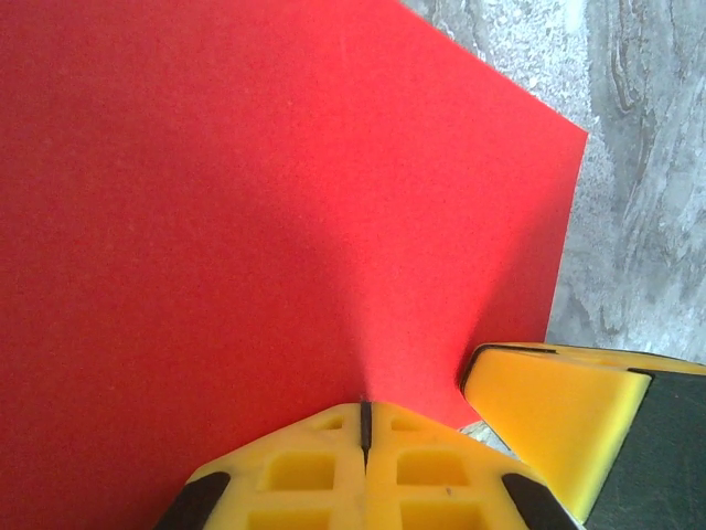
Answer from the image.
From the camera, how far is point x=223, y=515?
0.054 metres

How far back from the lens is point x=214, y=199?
0.061 metres

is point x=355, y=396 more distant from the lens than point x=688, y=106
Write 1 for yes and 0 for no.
0

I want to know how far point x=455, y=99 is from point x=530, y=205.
0.047 metres

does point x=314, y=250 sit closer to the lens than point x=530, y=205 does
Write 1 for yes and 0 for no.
1

